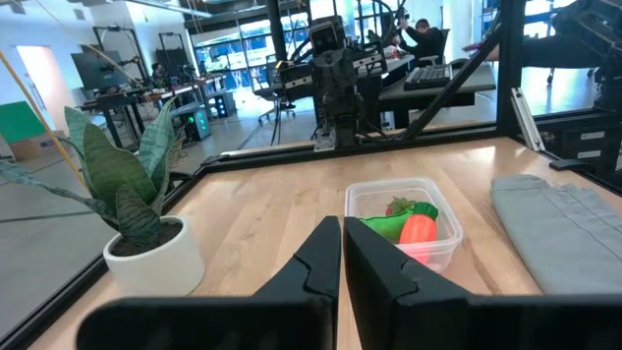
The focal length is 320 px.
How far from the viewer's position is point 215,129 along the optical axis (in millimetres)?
5204

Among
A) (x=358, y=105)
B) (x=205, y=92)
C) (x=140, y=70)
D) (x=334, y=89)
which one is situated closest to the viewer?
(x=334, y=89)

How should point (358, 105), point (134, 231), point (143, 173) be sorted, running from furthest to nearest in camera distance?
point (358, 105) → point (134, 231) → point (143, 173)

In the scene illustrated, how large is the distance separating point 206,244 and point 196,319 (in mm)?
498

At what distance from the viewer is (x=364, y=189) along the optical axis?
1.557ft

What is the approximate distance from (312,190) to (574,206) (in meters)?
0.40

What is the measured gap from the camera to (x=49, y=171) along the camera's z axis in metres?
4.54

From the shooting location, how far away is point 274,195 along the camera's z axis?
0.64 meters

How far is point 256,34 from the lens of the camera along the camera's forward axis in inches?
194.79

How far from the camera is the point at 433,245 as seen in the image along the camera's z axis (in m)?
0.33

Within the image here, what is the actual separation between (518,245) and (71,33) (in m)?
5.98

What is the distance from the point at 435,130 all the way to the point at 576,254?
0.51m

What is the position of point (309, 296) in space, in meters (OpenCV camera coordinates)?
(0.000, 0.022, 0.057)

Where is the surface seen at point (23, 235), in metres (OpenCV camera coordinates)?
(-2.726, 0.573, 3.001)

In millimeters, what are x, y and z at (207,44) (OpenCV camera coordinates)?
(-1627, -2054, 5030)

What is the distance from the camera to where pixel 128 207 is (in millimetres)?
345

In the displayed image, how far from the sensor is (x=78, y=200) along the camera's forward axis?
13.35 inches

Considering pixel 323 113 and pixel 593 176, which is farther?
pixel 323 113

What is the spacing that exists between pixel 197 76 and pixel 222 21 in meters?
0.94

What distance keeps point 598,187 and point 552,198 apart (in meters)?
0.10

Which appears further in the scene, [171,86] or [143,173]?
[171,86]

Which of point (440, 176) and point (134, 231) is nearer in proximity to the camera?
point (134, 231)

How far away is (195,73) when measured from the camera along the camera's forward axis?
4980 millimetres
